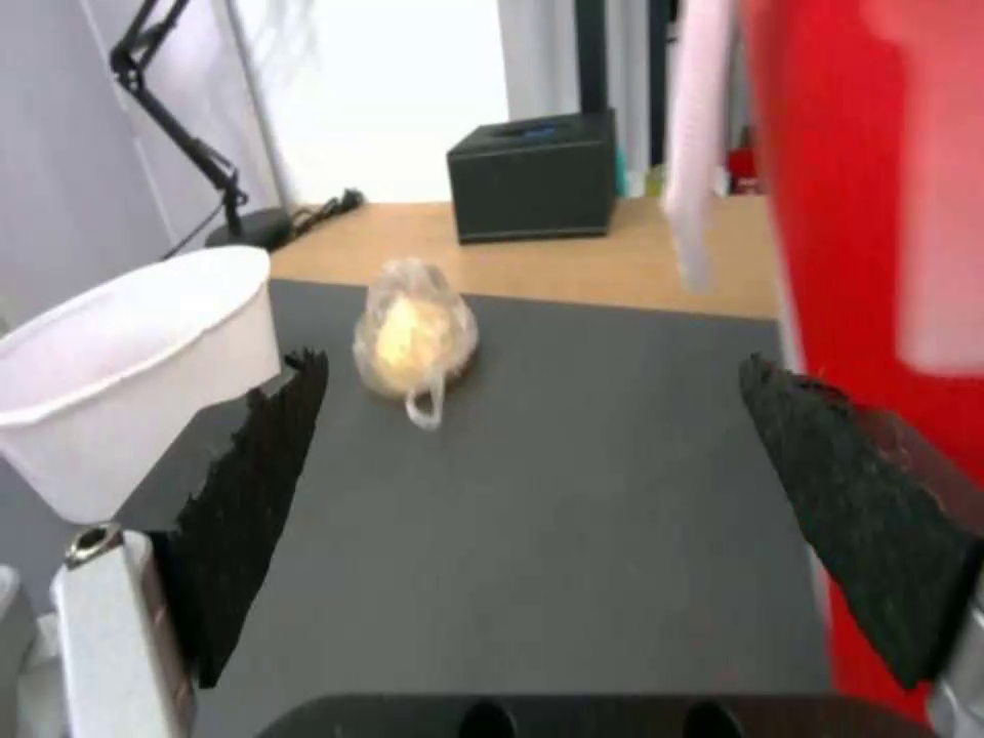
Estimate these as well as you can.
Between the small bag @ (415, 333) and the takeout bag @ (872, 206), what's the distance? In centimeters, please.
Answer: approximately 34.1 centimeters
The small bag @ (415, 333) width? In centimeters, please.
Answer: approximately 10.5 centimeters
